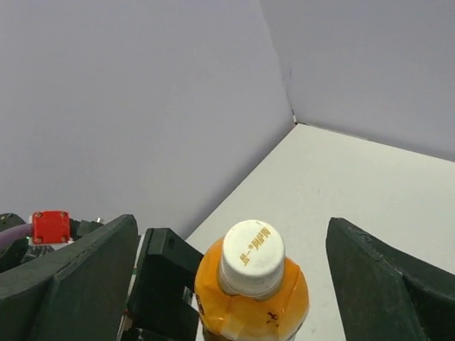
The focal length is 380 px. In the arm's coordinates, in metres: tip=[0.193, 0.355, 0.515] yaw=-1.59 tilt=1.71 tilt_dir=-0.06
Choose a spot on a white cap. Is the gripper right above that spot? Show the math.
White cap: pixel (252, 259)
Where the gripper would land: (254, 267)
Offset right in the image ≈ 0.000 m
Offset up in the image ≈ 0.003 m
Image right, in the arm's axes = (cos(yaw), sin(yaw)) = (cos(-1.59), sin(-1.59)) = (-0.019, -1.000)
Image up, in the arm's axes = (-sin(yaw), cos(yaw)) = (1.000, -0.019)
Move = offset right · image right + offset up · image up = 0.000 · (-0.019, -1.000) + 0.003 · (1.000, -0.019) = (0.003, 0.000) m
New position = tip + move = (0.193, 0.355) + (0.003, 0.000) = (0.196, 0.355) m
Distance to move = √(0.003² + 0.000²) = 0.003 m
Lined up (within 0.02 m)? 0.003 < 0.02, so yes
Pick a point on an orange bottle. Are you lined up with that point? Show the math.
Orange bottle: pixel (252, 296)
Where the gripper would land: (254, 267)
Offset right in the image ≈ -0.008 m
Offset up in the image ≈ -0.001 m
Image right, in the arm's axes = (cos(yaw), sin(yaw)) = (cos(-1.59), sin(-1.59)) = (-0.019, -1.000)
Image up, in the arm's axes = (-sin(yaw), cos(yaw)) = (1.000, -0.019)
Move = offset right · image right + offset up · image up = -0.008 · (-0.019, -1.000) + (-0.001) · (1.000, -0.019) = (-0.001, 0.008) m
New position = tip + move = (0.193, 0.355) + (-0.001, 0.008) = (0.192, 0.363) m
Distance to move = √((-0.001)² + 0.008²) = 0.008 m
Lined up (within 0.02 m)? 0.008 < 0.02, so yes
